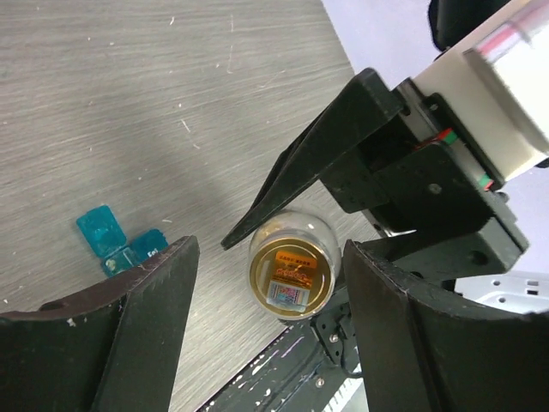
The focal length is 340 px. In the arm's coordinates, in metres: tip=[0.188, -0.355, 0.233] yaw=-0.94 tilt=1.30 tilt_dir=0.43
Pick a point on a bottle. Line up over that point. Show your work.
Bottle: at (294, 249)
Going straight down, the gripper lands at: (269, 245)
Error right in the picture ≈ 0.007 m
Error up in the picture ≈ -0.002 m
Picture right, in the arm's axes = (cos(yaw), sin(yaw)) = (cos(-0.94), sin(-0.94)) = (0.590, -0.808)
Picture up, in the arm's axes = (-sin(yaw), cos(yaw)) = (0.808, 0.590)
Move = error right · picture right + error up · picture up = 0.007 · (0.590, -0.808) + (-0.002) · (0.808, 0.590) = (0.003, -0.007) m
Target = tip + move = (0.188, -0.355) + (0.003, -0.007) = (0.191, -0.362) m
Distance to move = √(0.003² + (-0.007)²) = 0.008 m
Already lined up (within 0.02 m)? 0.008 < 0.02, so yes
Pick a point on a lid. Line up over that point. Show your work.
Lid: at (292, 281)
Going straight down, the gripper lands at: (269, 245)
Error right in the picture ≈ 0.011 m
Error up in the picture ≈ -0.014 m
Picture right, in the arm's axes = (cos(yaw), sin(yaw)) = (cos(-0.94), sin(-0.94)) = (0.590, -0.808)
Picture up, in the arm's axes = (-sin(yaw), cos(yaw)) = (0.808, 0.590)
Move = error right · picture right + error up · picture up = 0.011 · (0.590, -0.808) + (-0.014) · (0.808, 0.590) = (-0.005, -0.017) m
Target = tip + move = (0.188, -0.355) + (-0.005, -0.017) = (0.183, -0.372) m
Distance to move = √((-0.005)² + (-0.017)²) = 0.018 m
Already lined up (within 0.02 m)? 0.018 < 0.02, so yes
